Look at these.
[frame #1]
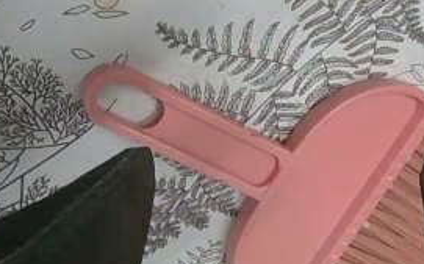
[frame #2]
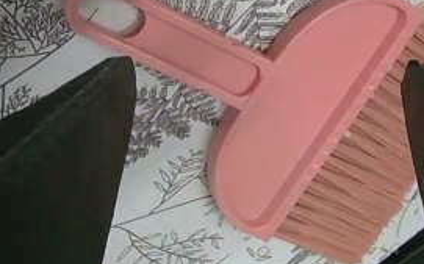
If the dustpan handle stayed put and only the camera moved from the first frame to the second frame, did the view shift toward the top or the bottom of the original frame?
The bottom.
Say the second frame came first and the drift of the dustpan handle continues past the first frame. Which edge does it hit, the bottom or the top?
The bottom.
